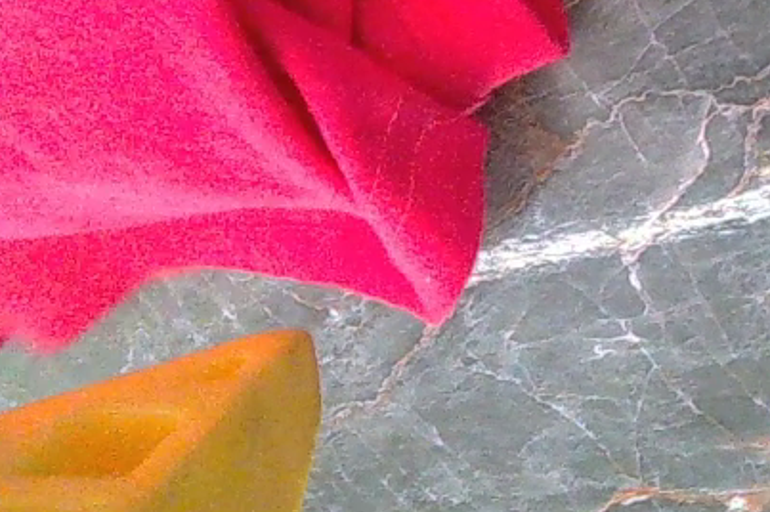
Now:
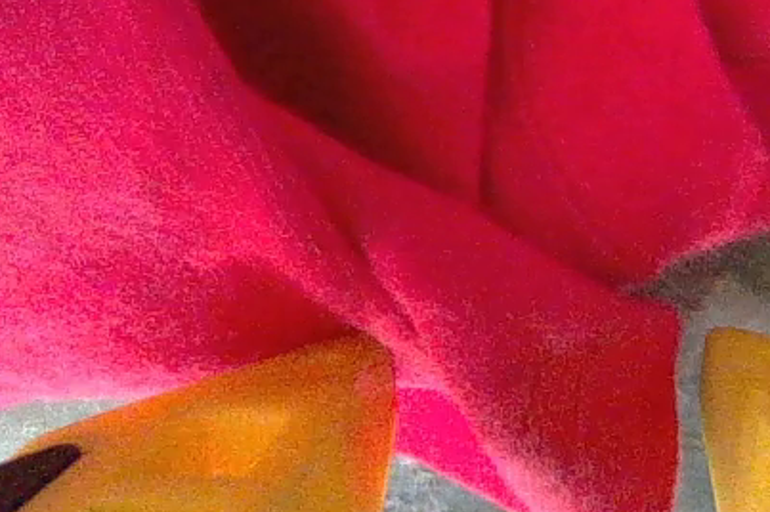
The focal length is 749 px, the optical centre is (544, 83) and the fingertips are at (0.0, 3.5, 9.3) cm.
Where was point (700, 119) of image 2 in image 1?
out of view
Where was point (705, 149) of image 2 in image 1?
[497, 18]
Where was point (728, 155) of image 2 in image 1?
[511, 21]
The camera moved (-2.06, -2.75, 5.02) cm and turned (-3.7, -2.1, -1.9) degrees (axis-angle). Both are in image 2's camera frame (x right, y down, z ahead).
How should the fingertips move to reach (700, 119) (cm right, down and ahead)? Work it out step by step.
Match in image 1: out of view, so can't triangulate
Estimated depth ≈ 8.7 cm
Right of the camera = (x - centre x) × depth / focal length = (700 - 544) × 8.7 / 749 = 1.8 cm
Down from the camera = (y - centre y) × depth / focal length = (119 - 83) × 8.7 / 749 = 0.4 cm
From the fingertips = (right, down, depth) - fingertips = (1.8, 0.4, 8.7) - (0.0, 3.5, 9.3) = (1.8, -3.1, -0.6) cm
Is that point where the fingertips would close? no
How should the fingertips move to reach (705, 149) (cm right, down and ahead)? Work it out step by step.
Match in image 1: (497, 18)
Lens distortion: small
With the camera's turn undone = (497, 18) rotated by (3.7, 2.1, 1.9) degrees = (527, -32)
Parallax in y = -32 - 149 = -181 px
Pixels from centre = -32 - 83 = -115 px
Depth = (focal length × move down - pixels from centre × move ahead) / parallax = (749 × (-2.75) - (-115) × 5.02) / (-181) = (-2059.75 - (-577.3)) / (-181) = -1482.45 / (-181) = 8.2 cm
Right of the camera = (x - centre x) × depth / focal length = (705 - 544) × 8.2 / 749 = 1.8 cm
Down from the camera = (y - centre y) × depth / focal length = (149 - 83) × 8.2 / 749 = 0.7 cm
From the fingertips = (right, down, depth) - fingertips = (1.8, 0.7, 8.2) - (0.0, 3.5, 9.3) = (1.8, -2.8, -1.1) cm
Is that point where the fingertips would close? no
